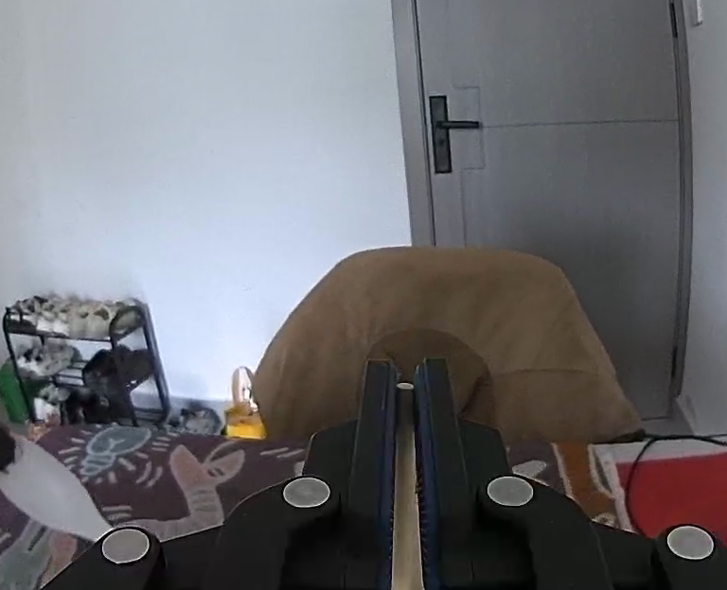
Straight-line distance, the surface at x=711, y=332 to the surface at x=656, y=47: eighty-five centimetres.
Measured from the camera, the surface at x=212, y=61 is one hundred seventy-five centimetres away.
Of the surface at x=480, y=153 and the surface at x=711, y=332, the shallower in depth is the surface at x=711, y=332.
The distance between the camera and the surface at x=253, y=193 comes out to one hundred eighty-seven centimetres.
